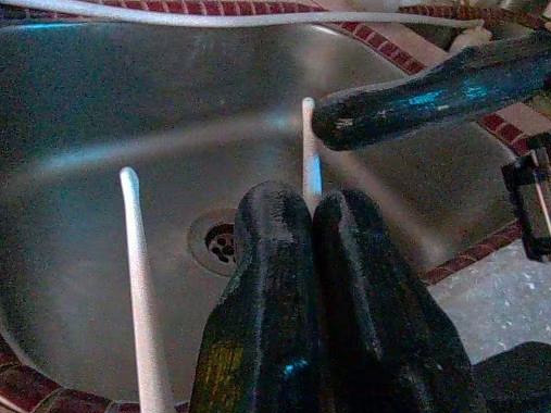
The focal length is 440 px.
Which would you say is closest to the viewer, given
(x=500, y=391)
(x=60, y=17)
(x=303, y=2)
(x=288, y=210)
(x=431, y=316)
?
(x=431, y=316)

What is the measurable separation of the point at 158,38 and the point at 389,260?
37.7 centimetres

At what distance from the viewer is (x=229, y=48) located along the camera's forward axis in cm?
44.2

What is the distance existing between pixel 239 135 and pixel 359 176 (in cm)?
14.7

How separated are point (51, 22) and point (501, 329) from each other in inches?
14.31

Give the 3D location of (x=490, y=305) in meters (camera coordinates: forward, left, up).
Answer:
(0.197, -0.096, -0.045)

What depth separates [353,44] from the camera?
1.568ft

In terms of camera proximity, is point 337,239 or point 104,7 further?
point 104,7

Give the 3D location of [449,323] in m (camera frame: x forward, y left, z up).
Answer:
(0.067, -0.026, -0.018)

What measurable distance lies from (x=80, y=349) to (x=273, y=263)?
28.4cm

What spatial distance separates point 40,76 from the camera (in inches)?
13.79

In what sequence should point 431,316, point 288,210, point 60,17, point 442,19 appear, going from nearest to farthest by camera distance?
point 431,316, point 288,210, point 60,17, point 442,19

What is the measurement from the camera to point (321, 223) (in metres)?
0.093

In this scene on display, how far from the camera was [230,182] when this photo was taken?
47.4 cm

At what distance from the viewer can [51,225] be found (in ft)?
1.232

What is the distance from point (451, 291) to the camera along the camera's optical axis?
19.7cm

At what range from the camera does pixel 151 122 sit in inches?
17.58

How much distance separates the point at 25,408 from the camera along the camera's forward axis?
14.5 cm

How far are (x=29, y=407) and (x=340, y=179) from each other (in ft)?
1.347

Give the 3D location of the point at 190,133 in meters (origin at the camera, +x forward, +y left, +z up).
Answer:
(0.481, 0.093, 0.080)

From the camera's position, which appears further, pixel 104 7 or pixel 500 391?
pixel 104 7

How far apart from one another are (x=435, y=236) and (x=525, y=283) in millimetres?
249

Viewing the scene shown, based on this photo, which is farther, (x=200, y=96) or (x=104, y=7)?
(x=200, y=96)
